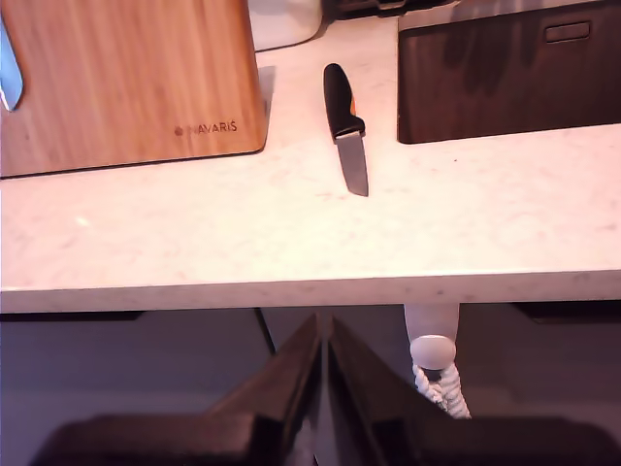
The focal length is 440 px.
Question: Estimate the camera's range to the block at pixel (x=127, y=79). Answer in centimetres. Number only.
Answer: 32.1

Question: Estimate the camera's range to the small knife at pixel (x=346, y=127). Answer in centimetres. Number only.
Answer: 30.9

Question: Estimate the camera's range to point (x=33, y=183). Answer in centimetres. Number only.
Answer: 34.9

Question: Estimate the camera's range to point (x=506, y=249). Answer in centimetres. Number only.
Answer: 20.1

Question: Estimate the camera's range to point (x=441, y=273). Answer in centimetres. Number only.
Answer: 19.6

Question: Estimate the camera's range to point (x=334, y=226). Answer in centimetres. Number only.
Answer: 23.7

